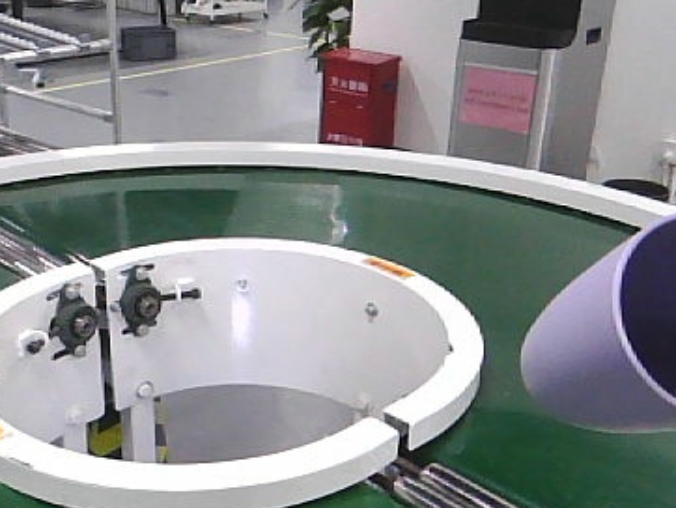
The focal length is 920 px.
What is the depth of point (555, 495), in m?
0.875
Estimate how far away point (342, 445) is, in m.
0.869
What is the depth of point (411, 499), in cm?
87.4
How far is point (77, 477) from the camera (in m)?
0.831
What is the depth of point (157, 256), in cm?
132.5
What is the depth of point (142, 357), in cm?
135.5
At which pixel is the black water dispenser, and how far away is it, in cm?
(531, 83), 331.4 cm
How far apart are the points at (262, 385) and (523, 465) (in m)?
0.566
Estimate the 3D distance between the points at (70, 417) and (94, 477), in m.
0.475
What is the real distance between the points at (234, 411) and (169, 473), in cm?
166.6
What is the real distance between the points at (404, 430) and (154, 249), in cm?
55.1
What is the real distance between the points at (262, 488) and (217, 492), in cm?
4.1
